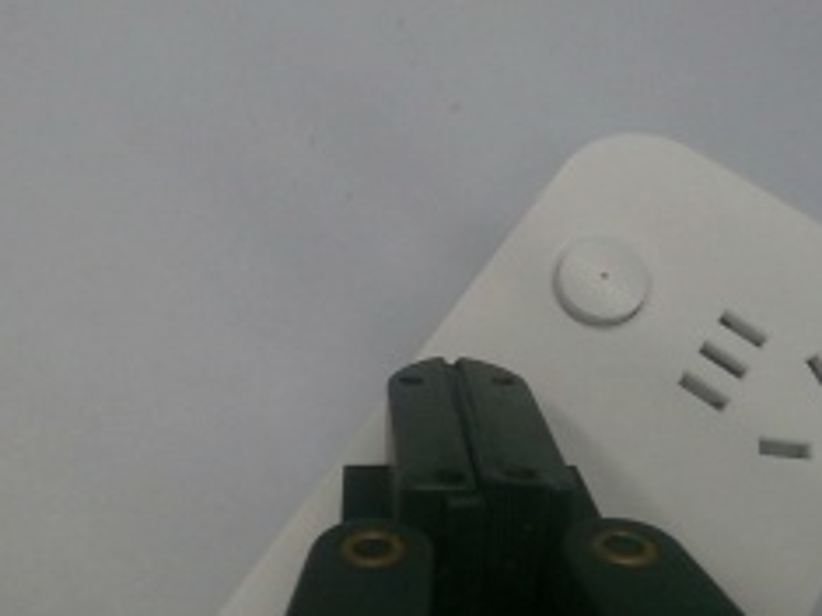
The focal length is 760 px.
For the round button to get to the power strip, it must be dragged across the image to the right.
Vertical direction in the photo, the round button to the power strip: down.
